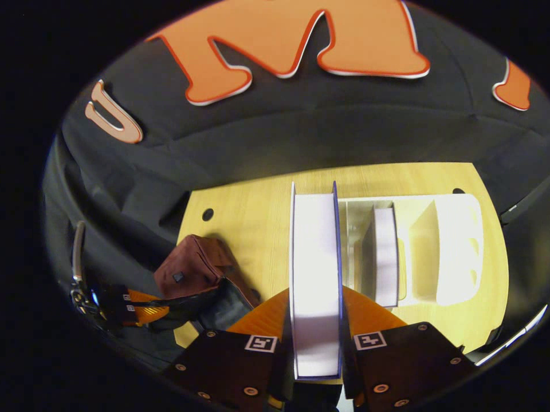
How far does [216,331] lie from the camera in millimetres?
68

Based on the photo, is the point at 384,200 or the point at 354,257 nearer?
the point at 384,200

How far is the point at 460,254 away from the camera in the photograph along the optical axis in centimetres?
18.7

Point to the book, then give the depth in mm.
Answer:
[315, 275], 105 mm

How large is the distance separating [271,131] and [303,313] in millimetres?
356

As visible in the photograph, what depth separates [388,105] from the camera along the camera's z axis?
228mm

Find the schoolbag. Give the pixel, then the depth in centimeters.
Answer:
(193,269), 44.0 centimeters

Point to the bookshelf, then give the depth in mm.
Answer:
(457,246), 195 mm

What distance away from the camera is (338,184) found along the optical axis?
0.509m

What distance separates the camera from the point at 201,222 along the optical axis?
0.640m

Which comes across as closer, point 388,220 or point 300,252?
point 300,252

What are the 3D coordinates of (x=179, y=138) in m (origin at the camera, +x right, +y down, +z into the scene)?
(-0.234, -0.178, 0.371)

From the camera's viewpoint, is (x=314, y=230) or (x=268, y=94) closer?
(x=314, y=230)

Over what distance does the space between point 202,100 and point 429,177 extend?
24.42 inches

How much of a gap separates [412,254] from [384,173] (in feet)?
0.937

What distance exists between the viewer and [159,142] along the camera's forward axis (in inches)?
15.02

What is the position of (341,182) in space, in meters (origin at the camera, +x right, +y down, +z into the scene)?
(0.190, -0.078, 0.509)

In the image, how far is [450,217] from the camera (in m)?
0.215

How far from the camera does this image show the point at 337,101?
0.808ft

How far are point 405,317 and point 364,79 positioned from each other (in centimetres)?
52.9
